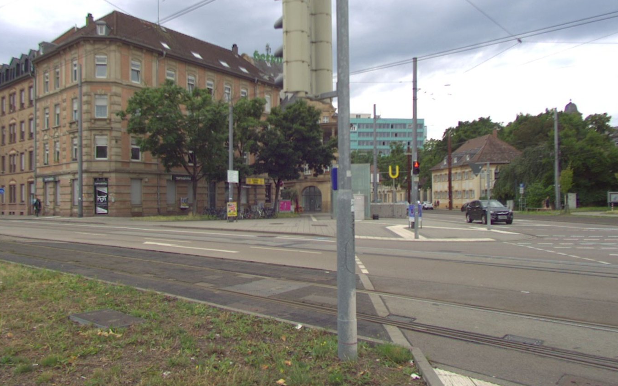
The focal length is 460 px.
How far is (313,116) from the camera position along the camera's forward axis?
45281 mm

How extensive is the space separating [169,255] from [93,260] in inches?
77.1

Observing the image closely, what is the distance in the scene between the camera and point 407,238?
62.1 ft

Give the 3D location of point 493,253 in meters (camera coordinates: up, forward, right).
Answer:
(-1.59, 12.71, 4.94)

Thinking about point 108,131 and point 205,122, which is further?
point 108,131

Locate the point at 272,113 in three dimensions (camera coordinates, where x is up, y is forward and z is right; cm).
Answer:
(803, 4681, -379)

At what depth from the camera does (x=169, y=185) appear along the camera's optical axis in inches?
1730

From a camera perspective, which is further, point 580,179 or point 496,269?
point 580,179

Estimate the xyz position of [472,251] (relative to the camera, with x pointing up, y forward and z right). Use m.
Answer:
(-1.61, 13.33, 4.60)

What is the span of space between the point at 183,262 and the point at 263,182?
43973 mm

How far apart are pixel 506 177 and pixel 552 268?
205 feet

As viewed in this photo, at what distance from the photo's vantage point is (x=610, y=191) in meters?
58.7

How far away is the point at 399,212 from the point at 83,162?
90.8 feet

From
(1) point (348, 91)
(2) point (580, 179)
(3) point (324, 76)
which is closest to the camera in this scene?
(1) point (348, 91)

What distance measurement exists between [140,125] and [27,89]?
1930 centimetres

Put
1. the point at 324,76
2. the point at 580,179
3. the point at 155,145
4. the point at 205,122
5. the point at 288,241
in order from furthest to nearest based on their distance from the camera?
1. the point at 580,179
2. the point at 155,145
3. the point at 205,122
4. the point at 288,241
5. the point at 324,76

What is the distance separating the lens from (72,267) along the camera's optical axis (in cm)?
981

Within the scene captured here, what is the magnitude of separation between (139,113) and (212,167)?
7094mm

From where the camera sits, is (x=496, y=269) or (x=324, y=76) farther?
(x=496, y=269)

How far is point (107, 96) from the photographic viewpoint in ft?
127

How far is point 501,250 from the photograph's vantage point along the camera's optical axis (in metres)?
13.8

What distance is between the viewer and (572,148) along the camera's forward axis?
59.6m

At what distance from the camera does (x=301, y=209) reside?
203 feet
